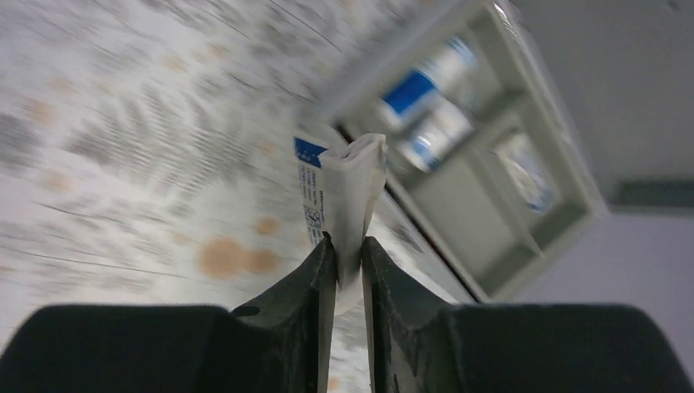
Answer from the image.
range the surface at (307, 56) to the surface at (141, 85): 5.9 inches
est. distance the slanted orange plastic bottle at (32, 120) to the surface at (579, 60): slanted orange plastic bottle not found
